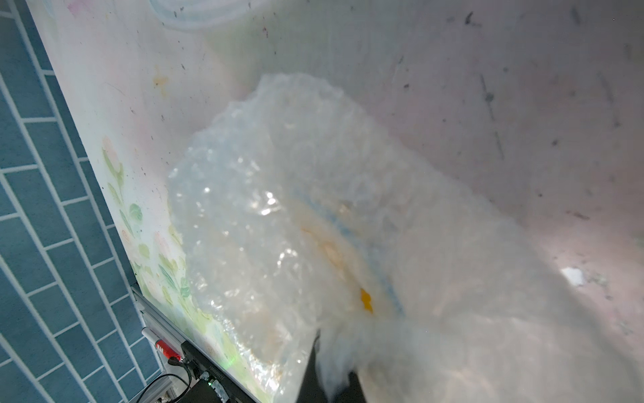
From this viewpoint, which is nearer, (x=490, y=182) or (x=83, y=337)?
(x=490, y=182)

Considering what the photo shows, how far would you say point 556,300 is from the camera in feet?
0.309

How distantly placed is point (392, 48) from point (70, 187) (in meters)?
0.555

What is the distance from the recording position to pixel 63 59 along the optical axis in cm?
28.9

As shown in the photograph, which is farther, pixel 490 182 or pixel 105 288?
pixel 105 288

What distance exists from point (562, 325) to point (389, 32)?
137mm

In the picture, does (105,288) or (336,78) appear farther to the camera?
(105,288)

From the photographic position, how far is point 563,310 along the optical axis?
0.308 ft

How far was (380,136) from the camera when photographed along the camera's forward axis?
0.362ft

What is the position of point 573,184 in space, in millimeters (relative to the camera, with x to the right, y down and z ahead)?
(90, -7, 80)

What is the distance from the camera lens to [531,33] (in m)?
0.074

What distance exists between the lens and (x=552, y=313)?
0.316 ft

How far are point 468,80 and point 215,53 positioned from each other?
0.150m

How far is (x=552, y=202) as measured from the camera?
85 millimetres

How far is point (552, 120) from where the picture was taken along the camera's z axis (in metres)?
0.078

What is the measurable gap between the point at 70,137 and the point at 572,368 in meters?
0.625

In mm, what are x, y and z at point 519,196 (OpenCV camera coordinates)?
(78, -3, 90)

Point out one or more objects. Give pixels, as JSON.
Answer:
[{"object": "translucent clear bubble wrap sheet", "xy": [244, 209]}]
